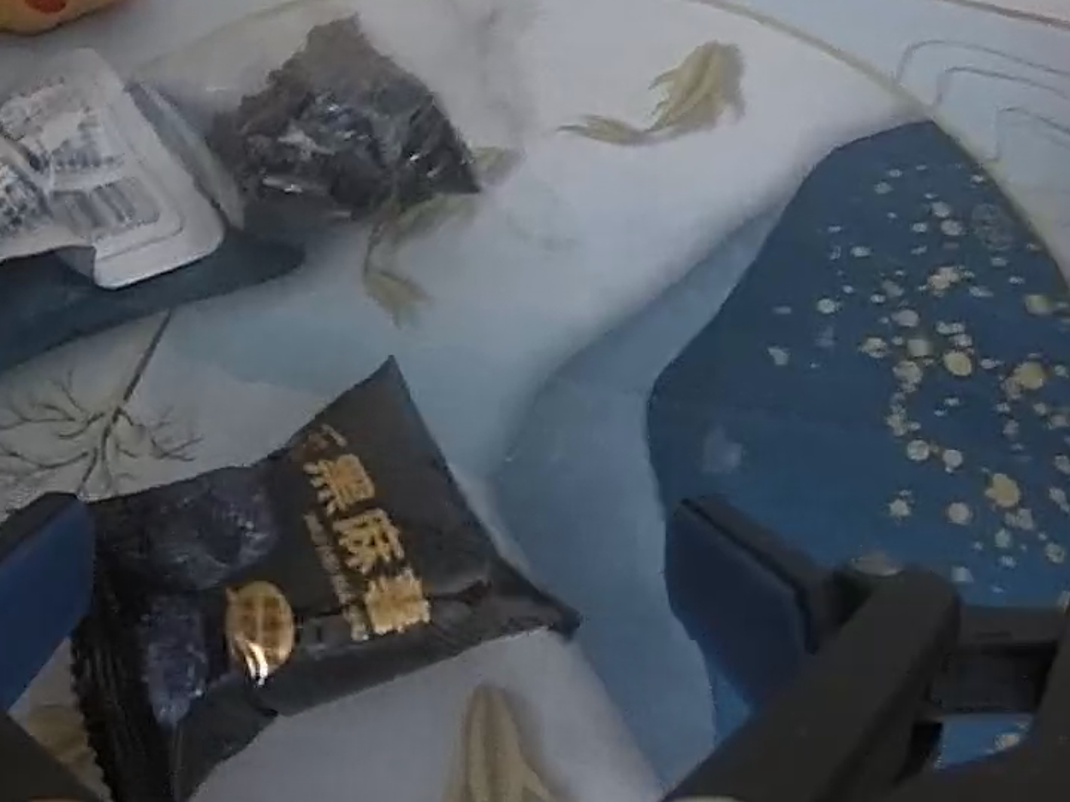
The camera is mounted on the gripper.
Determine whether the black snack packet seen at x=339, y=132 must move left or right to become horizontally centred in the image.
right
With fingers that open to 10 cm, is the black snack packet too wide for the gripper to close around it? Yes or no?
no
